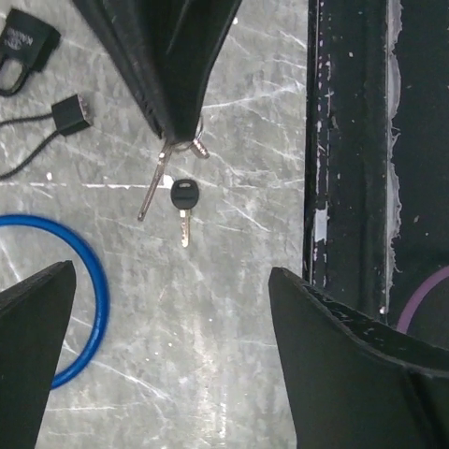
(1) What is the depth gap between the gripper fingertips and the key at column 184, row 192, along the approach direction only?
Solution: It's 19.0 cm.
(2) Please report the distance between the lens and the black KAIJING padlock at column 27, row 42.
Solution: That's 41.2 cm.
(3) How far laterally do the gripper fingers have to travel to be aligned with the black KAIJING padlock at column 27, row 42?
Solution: Best guess: 16.2 cm left.
